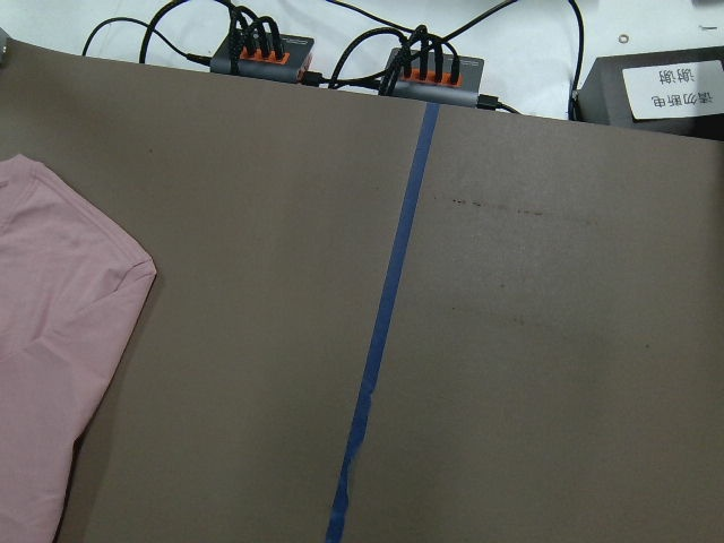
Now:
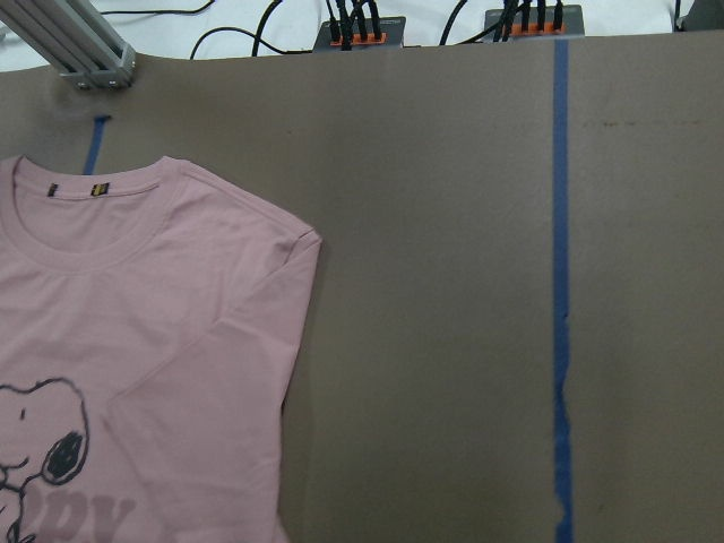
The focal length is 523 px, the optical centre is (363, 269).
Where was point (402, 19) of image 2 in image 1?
[309, 41]
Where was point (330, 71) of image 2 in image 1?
[203, 94]
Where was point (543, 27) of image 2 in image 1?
[441, 77]
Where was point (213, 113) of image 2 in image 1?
[77, 116]
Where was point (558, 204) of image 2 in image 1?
[391, 275]
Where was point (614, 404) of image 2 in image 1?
[397, 488]
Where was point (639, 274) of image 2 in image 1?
[450, 360]
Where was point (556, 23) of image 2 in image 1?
[452, 76]
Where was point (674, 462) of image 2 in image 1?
out of view
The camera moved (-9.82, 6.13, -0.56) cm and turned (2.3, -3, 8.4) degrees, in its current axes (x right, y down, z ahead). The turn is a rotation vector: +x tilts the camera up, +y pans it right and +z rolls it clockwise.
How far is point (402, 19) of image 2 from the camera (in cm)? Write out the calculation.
Same point in image 1: (309, 41)
Lens distortion: small
Corrected for the turn = (309, 41) rotated by (-2.3, 3, -8.4) degrees = (307, 75)
Parallax in x = 307 - 402 = -95 px
Pixels from centre = 307 - 363 = -56 px
Depth = (focal length * move right - pixels from centre * move ahead) / parallax = (523 * (-9.82) - (-56) * (-0.56)) / (-95) = (-5135.86 - 31.36) / (-95) = -5167.22 / (-95) = 54.4 cm
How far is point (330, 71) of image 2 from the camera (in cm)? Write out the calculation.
Same point in image 1: (203, 94)
Lens distortion: small
Corrected for the turn = (203, 94) rotated by (-2.3, 3, -8.4) degrees = (213, 142)
Parallax in x = 213 - 330 = -117 px
Pixels from centre = 213 - 363 = -150 px
Depth = (focal length * move right - pixels from centre * move ahead) / parallax = (523 * (-9.82) - (-150) * (-0.56)) / (-117) = (-5135.86 - 84) / (-117) = -5219.86 / (-117) = 44.6 cm
